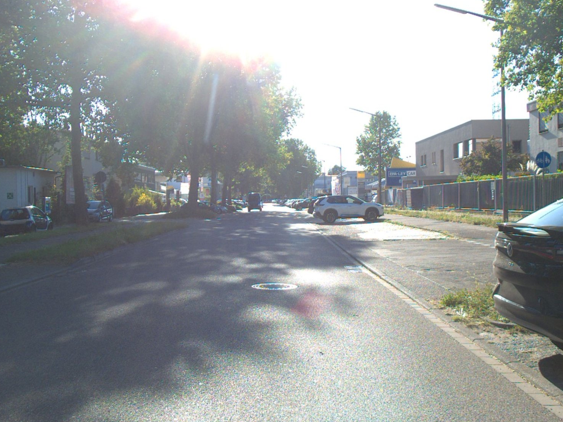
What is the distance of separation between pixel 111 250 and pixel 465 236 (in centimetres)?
1250

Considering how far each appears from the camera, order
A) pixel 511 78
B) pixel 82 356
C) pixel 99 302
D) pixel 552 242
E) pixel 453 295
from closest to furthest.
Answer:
pixel 552 242, pixel 82 356, pixel 453 295, pixel 99 302, pixel 511 78

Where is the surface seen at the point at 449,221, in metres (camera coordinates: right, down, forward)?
(8.34, 0.51, 30.34)

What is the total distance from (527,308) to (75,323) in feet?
18.5

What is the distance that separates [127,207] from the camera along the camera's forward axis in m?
63.1

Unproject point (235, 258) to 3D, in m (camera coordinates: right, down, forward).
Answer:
(-1.27, 1.23, 16.95)

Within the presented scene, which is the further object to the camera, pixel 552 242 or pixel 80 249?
pixel 80 249

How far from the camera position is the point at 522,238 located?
5.73 meters

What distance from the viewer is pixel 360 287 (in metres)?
11.3

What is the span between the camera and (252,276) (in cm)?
1273

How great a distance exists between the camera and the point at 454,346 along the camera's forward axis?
666 cm

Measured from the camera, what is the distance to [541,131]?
40955 millimetres

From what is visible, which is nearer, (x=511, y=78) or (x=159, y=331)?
(x=159, y=331)

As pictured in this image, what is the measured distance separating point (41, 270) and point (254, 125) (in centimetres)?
4144

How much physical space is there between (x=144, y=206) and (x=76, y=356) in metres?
67.0

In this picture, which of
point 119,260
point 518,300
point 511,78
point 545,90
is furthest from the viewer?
point 545,90

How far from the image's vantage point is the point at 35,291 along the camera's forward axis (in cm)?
1184

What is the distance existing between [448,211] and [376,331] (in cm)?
3273

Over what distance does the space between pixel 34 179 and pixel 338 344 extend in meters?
40.9

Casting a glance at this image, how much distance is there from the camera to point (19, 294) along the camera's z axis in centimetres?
1153

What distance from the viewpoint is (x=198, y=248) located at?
20.0 metres

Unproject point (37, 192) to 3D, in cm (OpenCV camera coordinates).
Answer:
(-1724, -124, 4365)

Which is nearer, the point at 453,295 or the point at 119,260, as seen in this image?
the point at 453,295
